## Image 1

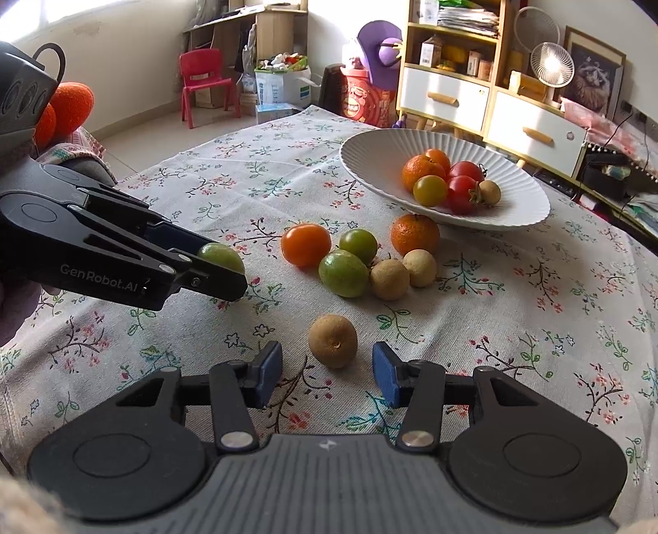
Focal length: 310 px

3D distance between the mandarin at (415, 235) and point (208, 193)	21 cm
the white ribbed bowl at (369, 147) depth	30 cm
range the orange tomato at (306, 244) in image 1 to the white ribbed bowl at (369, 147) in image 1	16 cm
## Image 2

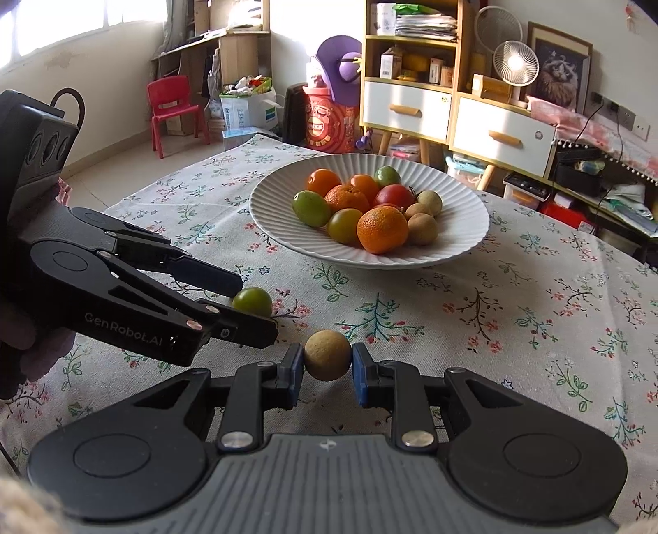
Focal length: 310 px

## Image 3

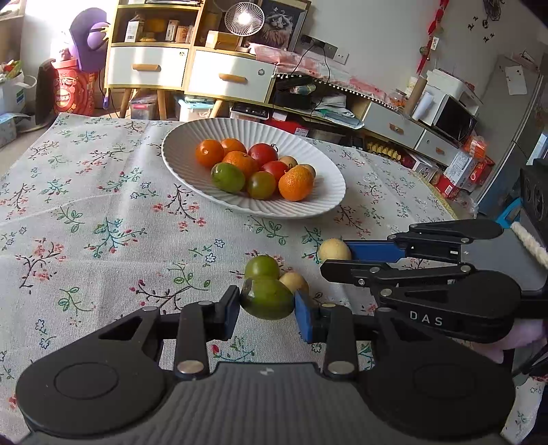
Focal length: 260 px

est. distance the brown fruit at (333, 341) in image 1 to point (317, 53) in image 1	190 cm
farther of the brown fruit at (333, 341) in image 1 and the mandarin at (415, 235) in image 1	The mandarin
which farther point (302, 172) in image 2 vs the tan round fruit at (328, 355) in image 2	Point (302, 172) in image 2
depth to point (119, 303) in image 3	16 cm
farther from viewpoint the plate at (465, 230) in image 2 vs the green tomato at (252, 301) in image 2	The plate
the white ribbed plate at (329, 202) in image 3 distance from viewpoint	25 cm
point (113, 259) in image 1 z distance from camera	9 cm
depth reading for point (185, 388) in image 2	7 cm
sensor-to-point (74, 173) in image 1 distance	15 cm
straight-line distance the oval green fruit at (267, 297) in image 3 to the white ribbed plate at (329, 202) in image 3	14 cm
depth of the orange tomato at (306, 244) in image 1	20 cm
